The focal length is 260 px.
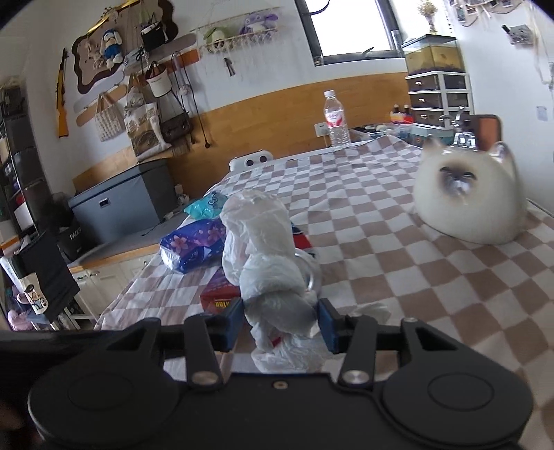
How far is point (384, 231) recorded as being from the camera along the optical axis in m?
0.325

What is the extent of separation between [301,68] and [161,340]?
1.657m

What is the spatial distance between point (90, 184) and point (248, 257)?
2.219 m

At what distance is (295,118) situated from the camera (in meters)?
1.463

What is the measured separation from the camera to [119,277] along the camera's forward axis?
53.55 inches

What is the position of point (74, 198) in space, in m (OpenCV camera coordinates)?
(-1.424, -0.290, 1.318)

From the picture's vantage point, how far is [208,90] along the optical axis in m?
1.376

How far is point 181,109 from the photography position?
4.637ft

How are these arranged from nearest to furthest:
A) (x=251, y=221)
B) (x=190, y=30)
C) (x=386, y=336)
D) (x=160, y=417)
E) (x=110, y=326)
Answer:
(x=160, y=417) < (x=386, y=336) < (x=251, y=221) < (x=110, y=326) < (x=190, y=30)

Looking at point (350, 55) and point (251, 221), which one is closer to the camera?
point (251, 221)

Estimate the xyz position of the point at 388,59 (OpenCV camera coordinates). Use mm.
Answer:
(678, -1169, 1255)

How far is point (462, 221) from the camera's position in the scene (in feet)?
0.809

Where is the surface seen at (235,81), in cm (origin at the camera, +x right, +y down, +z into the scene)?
(-29.4, -98.5, 135.7)

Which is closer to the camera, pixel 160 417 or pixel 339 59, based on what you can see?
pixel 160 417

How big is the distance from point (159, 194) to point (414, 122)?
1.545 meters

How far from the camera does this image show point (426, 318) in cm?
18.6

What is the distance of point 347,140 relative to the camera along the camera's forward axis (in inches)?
29.85

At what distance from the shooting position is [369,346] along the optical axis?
0.072 m

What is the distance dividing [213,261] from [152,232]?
1.160 m

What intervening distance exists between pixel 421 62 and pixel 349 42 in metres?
0.608

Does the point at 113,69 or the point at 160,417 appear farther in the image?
the point at 113,69

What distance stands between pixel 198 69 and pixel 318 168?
1.255 m

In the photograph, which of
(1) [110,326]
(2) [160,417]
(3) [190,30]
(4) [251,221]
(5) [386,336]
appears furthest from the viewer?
(3) [190,30]
